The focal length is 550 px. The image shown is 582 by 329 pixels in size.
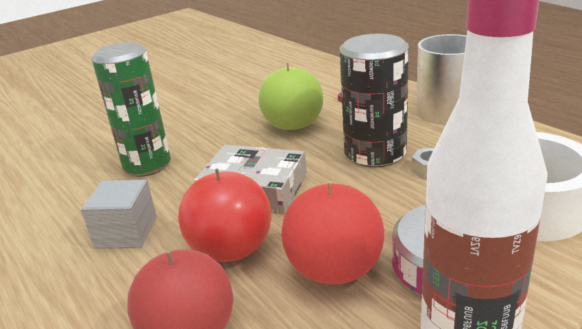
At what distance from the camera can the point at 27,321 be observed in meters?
0.419

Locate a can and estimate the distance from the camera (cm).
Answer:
(132,107), 55.0 cm

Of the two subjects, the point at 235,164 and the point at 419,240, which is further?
the point at 235,164

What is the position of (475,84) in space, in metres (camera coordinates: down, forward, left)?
(-0.037, 0.258, -0.086)

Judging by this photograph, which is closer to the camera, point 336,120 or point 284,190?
point 284,190

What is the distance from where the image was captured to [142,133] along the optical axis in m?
0.565

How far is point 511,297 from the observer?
11.89 inches

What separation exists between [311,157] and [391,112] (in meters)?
0.107

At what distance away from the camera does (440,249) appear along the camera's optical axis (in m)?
0.300

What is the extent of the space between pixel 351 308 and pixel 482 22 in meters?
0.234

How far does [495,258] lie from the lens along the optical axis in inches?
11.23

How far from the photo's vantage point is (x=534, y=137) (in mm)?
269

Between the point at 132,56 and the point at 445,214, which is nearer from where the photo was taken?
the point at 445,214

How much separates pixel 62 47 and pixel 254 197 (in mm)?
766

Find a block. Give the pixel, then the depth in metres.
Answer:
(119,214), 0.467 metres

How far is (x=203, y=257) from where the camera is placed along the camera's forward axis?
37.3 cm

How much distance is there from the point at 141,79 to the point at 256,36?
47.5 centimetres

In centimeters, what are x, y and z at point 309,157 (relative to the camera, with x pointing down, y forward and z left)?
(-0.7, 59.6, -2.0)

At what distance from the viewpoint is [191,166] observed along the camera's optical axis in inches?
23.76
